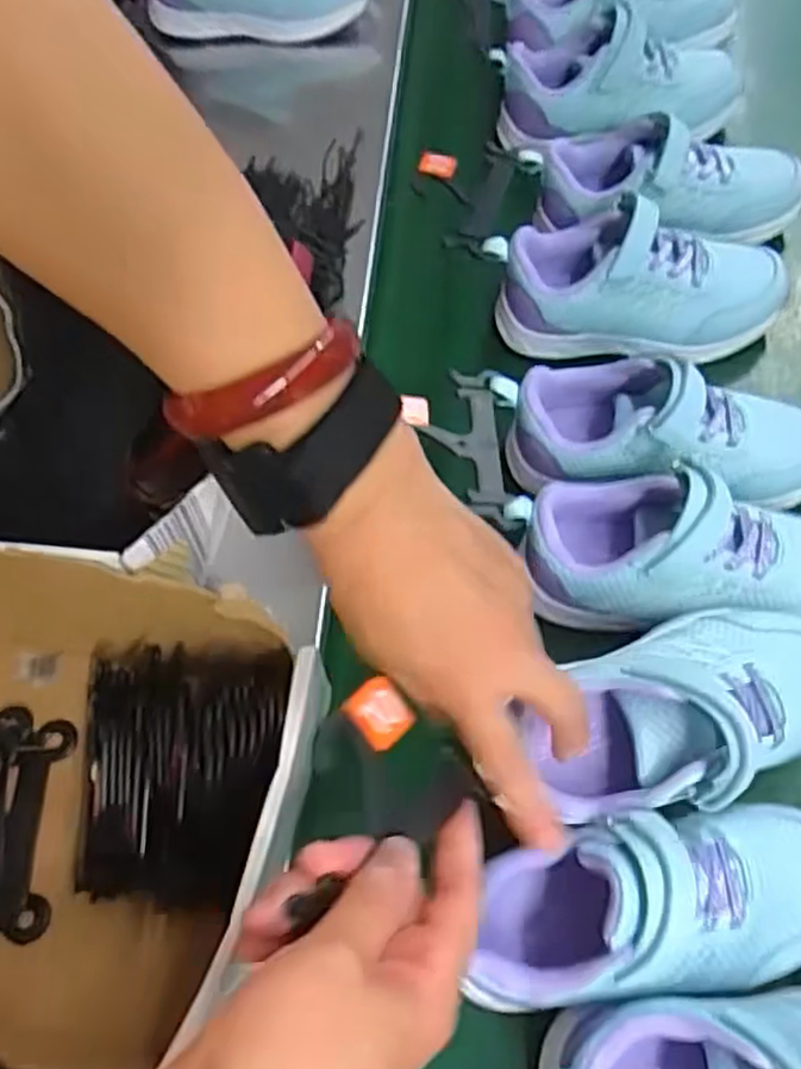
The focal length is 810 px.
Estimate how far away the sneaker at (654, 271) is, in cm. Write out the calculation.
Opposite edges: (500, 281), (788, 287)
Real size across the view ≈ 18.4 cm
Size in pixels = √((788 - 500)² + (287 - 281)²) = 288 px
Distance from the camera = focal length · real size / size in pixels = 810 · 18.4 / 288 = 51.7 cm
